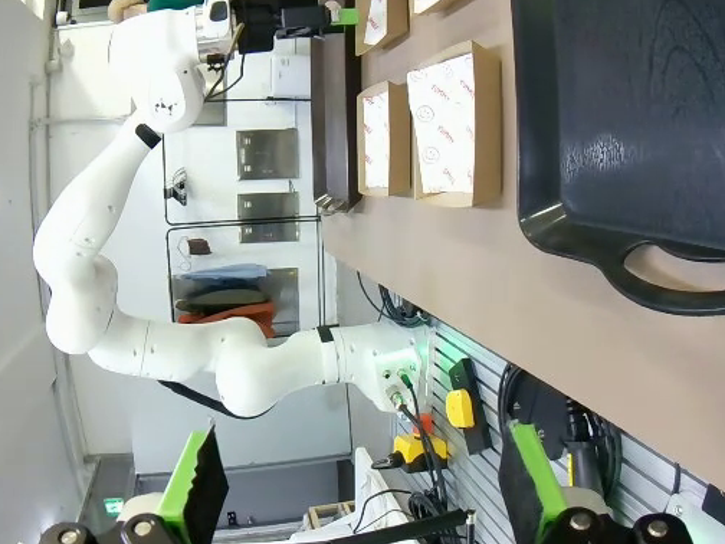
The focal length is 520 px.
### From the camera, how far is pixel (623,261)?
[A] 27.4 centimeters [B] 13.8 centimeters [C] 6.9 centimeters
[A] 27.4 centimeters

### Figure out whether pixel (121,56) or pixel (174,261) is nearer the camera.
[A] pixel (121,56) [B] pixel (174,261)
[A] pixel (121,56)

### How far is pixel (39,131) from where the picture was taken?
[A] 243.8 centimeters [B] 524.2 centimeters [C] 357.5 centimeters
[C] 357.5 centimeters

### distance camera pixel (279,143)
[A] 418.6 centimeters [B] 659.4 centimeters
[A] 418.6 centimeters

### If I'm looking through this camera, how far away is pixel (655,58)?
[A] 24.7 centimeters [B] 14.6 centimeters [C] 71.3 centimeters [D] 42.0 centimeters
[A] 24.7 centimeters

